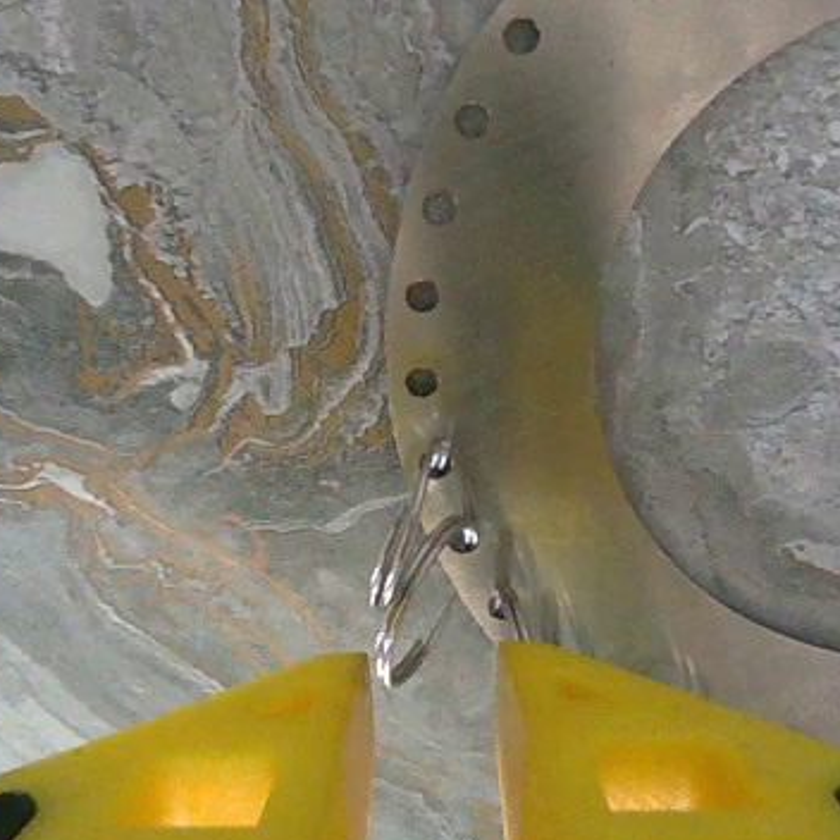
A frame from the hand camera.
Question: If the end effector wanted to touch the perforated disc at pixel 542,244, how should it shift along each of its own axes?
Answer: right: 1.4 cm, then up: 3.2 cm, then forward: 4.3 cm

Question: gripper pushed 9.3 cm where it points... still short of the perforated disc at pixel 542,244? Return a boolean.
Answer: false

